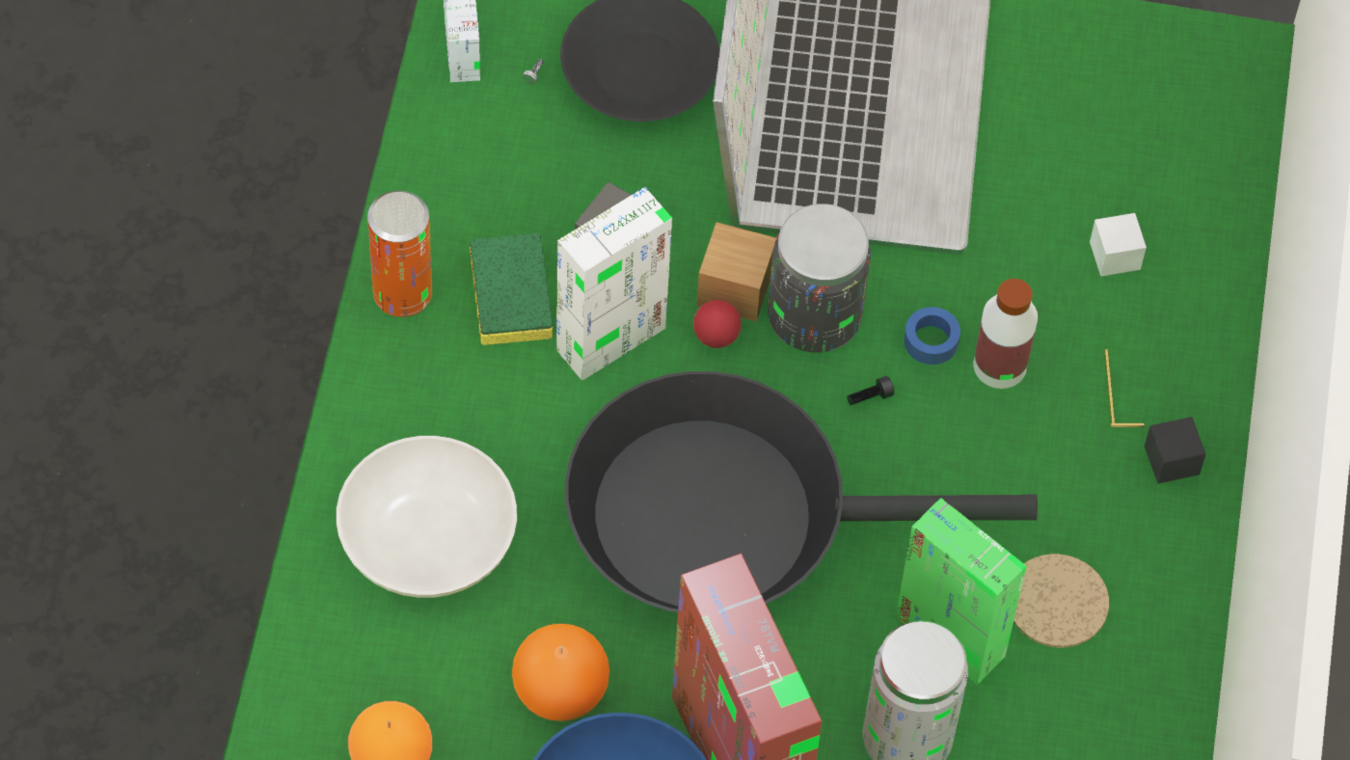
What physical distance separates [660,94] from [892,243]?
26.6cm

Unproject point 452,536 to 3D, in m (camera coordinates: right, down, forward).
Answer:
(-0.192, 0.136, 3.306)

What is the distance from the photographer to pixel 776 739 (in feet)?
9.767

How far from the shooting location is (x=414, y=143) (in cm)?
351.6

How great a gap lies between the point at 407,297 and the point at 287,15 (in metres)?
1.233

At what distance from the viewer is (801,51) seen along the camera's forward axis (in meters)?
3.567

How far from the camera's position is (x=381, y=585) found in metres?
3.244

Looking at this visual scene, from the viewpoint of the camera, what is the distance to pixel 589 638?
10.480ft

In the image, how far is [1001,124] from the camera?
3.547 metres

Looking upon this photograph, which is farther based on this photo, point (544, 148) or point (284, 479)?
point (284, 479)

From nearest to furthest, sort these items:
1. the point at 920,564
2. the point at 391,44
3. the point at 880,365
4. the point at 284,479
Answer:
1. the point at 920,564
2. the point at 880,365
3. the point at 284,479
4. the point at 391,44

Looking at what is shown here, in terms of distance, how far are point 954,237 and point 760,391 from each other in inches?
10.11

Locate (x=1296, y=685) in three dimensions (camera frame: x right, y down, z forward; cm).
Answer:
(44.1, 21.6, 270.9)

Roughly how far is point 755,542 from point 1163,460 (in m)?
0.363

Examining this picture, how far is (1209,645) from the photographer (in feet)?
10.766

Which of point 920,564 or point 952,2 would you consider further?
point 952,2

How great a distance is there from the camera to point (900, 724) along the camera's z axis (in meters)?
3.123
